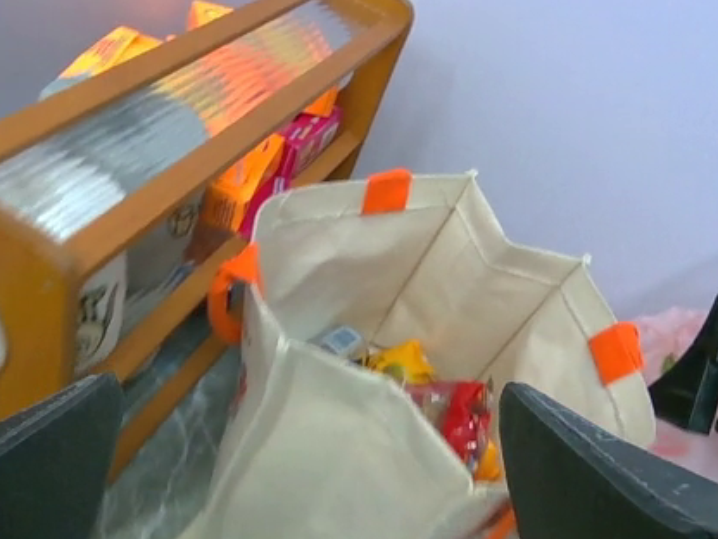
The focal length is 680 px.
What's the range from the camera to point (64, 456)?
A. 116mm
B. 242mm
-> A. 116mm
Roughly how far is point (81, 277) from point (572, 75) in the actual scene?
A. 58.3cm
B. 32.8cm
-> A. 58.3cm
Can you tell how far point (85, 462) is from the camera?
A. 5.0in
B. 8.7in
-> A. 5.0in
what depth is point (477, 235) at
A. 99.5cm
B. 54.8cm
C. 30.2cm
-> B. 54.8cm
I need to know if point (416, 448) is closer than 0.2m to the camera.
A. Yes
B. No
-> B. No
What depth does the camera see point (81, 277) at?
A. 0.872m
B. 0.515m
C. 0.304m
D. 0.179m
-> C. 0.304m
